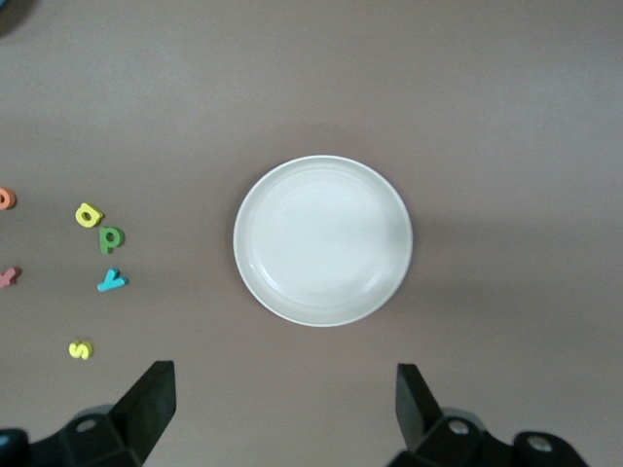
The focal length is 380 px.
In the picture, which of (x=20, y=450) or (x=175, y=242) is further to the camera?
(x=175, y=242)

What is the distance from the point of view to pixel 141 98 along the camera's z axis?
0.409 metres

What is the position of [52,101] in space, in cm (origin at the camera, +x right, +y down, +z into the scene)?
(-28.8, -14.7, 41.0)

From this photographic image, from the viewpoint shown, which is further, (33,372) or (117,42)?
(33,372)

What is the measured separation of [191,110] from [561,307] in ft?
1.630

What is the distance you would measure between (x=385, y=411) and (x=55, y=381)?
17.28 inches

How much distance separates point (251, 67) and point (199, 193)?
0.150m

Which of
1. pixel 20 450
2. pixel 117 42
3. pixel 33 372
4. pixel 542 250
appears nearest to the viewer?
pixel 20 450

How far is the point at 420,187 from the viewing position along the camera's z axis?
0.428 metres

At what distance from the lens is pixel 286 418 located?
503 millimetres

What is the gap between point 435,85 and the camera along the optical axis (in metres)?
0.402

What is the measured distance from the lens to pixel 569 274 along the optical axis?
1.478 ft

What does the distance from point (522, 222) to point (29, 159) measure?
1.876 feet

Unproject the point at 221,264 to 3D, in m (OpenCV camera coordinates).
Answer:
(-0.111, 0.035, 0.453)

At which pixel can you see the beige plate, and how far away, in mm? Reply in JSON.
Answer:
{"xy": [322, 241], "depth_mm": 441}

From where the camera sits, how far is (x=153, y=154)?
42.3cm

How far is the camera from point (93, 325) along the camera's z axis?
0.474m

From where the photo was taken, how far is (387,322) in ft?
1.535
